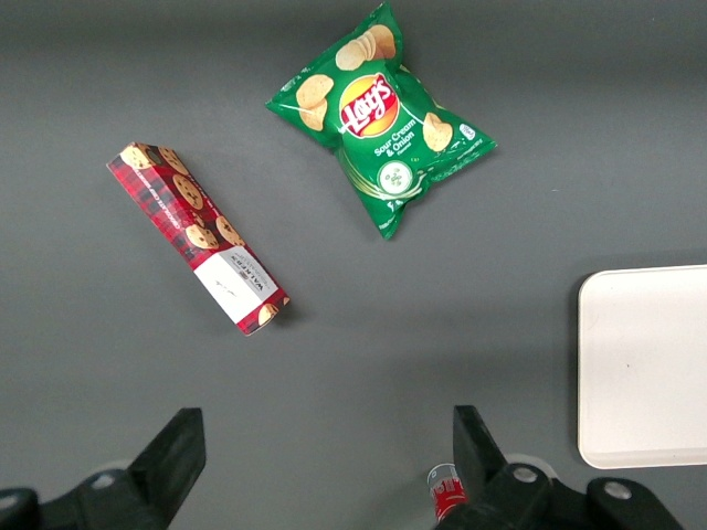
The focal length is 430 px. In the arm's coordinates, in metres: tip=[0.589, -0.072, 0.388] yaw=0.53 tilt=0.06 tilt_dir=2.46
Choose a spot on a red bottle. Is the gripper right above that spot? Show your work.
Red bottle: pixel (447, 495)
Spot straight below the gripper: (352, 279)
Gap right in the picture ≈ 0.116 m
Gap up in the picture ≈ -0.259 m
Picture right, in the arm's axes = (cos(yaw), sin(yaw)) = (cos(0.53), sin(0.53)) = (0.863, 0.506)
Picture up, in the arm's axes = (-sin(yaw), cos(yaw)) = (-0.506, 0.863)
Move = gap right × picture right + gap up × picture up = 0.116 × (0.863, 0.506) + (-0.259) × (-0.506, 0.863) = (0.231, -0.165) m
Goal = tip + move = (0.589, -0.072) + (0.231, -0.165) = (0.820, -0.237) m
Length of the move = √(0.231² + (-0.165)²) = 0.284 m
Lined up (within 0.02 m)? 0.284 ≥ 0.02, so no
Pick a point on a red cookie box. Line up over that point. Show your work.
Red cookie box: pixel (199, 237)
Spot straight below the gripper: (352, 279)
Gap right in the picture ≈ -0.161 m
Gap up in the picture ≈ 0.057 m
Picture right, in the arm's axes = (cos(yaw), sin(yaw)) = (cos(0.53), sin(0.53)) = (0.863, 0.506)
Picture up, in the arm's axes = (-sin(yaw), cos(yaw)) = (-0.506, 0.863)
Move = gap right × picture right + gap up × picture up = -0.161 × (0.863, 0.506) + 0.057 × (-0.506, 0.863) = (-0.168, -0.032) m
Goal = tip + move = (0.589, -0.072) + (-0.168, -0.032) = (0.421, -0.104) m
Length of the move = √((-0.168)² + (-0.032)²) = 0.171 m
Lined up before the move (within 0.02 m)? 0.171 ≥ 0.02, so no
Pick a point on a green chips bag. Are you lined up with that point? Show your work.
Green chips bag: pixel (382, 112)
Spot straight below the gripper: (352, 279)
Gap right in the picture ≈ 0.036 m
Gap up in the picture ≈ 0.185 m
Picture right, in the arm's axes = (cos(yaw), sin(yaw)) = (cos(0.53), sin(0.53)) = (0.863, 0.506)
Picture up, in the arm's axes = (-sin(yaw), cos(yaw)) = (-0.506, 0.863)
Move = gap right × picture right + gap up × picture up = 0.036 × (0.863, 0.506) + 0.185 × (-0.506, 0.863) = (-0.063, 0.178) m
Goal = tip + move = (0.589, -0.072) + (-0.063, 0.178) = (0.526, 0.106) m
Length of the move = √((-0.063)² + 0.178²) = 0.189 m
Lined up (within 0.02 m)? 0.189 ≥ 0.02, so no
